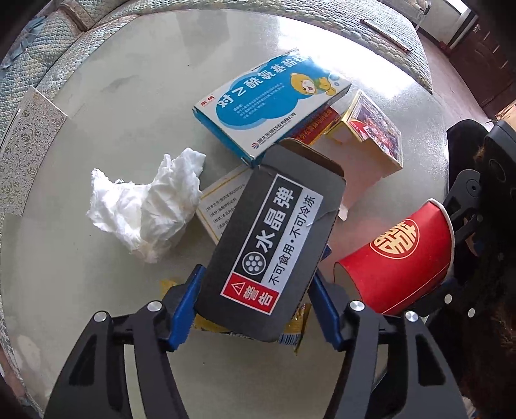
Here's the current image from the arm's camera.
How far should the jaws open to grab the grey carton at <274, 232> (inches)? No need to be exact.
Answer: 2 in
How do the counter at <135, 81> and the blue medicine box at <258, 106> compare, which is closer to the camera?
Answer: The blue medicine box
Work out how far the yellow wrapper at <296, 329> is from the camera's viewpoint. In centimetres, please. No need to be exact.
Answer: 11 cm
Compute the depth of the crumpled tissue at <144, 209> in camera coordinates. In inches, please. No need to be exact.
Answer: 4 in
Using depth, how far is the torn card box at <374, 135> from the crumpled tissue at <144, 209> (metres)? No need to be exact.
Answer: 0.15 m
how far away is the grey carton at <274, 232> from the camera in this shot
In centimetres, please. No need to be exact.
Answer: 9 cm
